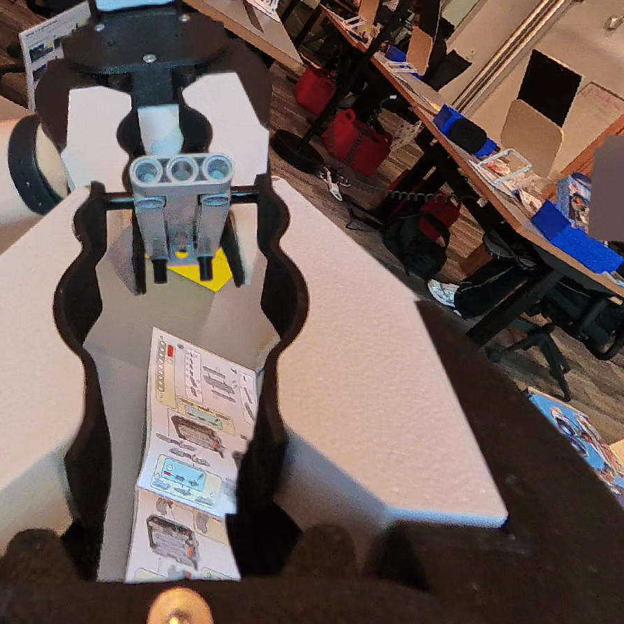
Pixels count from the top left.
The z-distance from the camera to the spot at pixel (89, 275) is 9.7 cm.
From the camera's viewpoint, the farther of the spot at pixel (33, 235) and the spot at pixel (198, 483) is the spot at pixel (198, 483).
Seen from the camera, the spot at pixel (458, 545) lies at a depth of 6.9 cm.
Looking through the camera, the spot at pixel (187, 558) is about 42.4 cm away.
